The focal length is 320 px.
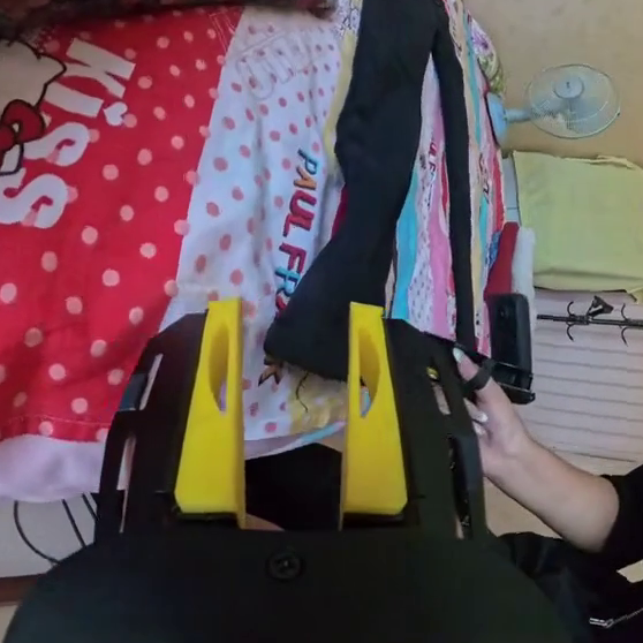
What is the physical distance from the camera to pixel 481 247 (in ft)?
3.104

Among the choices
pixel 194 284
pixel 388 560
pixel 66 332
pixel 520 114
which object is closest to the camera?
pixel 388 560

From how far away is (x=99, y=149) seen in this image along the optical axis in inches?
4.84

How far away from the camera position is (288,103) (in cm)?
22.3

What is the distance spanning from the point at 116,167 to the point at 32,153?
0.143 feet

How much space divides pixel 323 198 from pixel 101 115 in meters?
0.183

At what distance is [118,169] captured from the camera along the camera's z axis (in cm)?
13.1

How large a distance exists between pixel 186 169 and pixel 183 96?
0.051m

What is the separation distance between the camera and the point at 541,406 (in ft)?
7.877

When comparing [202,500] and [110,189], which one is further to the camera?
[110,189]

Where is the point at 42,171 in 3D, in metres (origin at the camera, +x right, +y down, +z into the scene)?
(-0.125, -0.068, 0.103)

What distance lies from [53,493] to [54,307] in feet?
0.361

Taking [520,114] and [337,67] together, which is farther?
[520,114]

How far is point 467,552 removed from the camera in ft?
0.162

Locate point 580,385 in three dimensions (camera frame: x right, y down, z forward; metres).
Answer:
(2.191, 0.547, 2.236)

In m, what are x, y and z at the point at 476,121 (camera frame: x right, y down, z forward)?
(0.573, -0.713, 0.975)

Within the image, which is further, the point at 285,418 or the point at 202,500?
the point at 285,418

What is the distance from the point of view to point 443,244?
1.899ft

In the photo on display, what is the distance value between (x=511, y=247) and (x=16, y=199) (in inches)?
54.21

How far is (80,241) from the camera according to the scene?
0.392 feet

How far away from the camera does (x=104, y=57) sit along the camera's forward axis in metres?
0.117

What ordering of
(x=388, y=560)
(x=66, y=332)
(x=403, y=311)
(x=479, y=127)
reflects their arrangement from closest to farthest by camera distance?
(x=388, y=560) < (x=66, y=332) < (x=403, y=311) < (x=479, y=127)

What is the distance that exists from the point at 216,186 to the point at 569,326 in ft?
9.200
